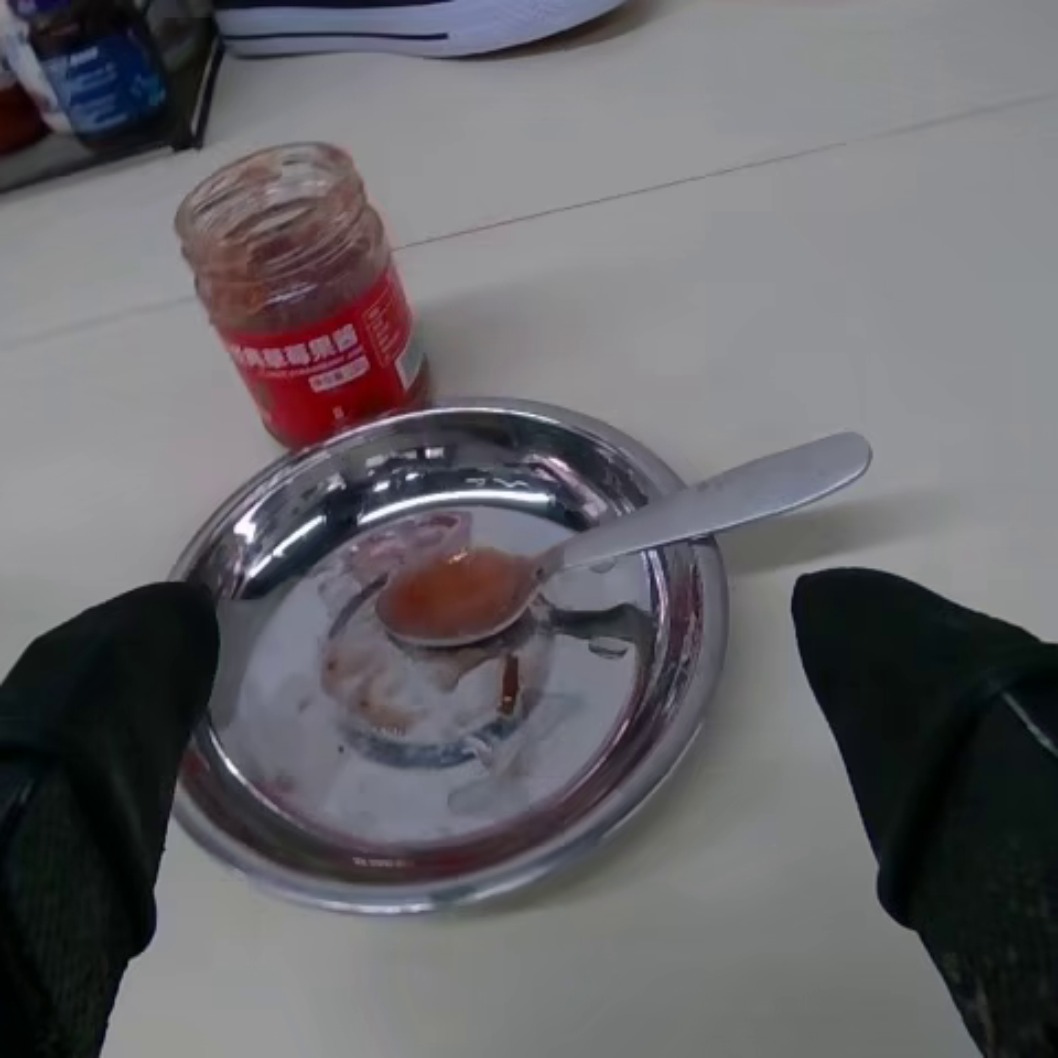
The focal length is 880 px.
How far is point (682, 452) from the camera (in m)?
0.251
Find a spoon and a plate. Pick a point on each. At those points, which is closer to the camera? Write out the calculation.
Spoon: pixel (463, 596), depth ~ 23.4 cm
Plate: pixel (371, 776), depth ~ 20.6 cm
Compare the depths: 20.6 < 23.4
Closer to the camera: plate
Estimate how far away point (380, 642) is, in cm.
23.5
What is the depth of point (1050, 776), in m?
0.061
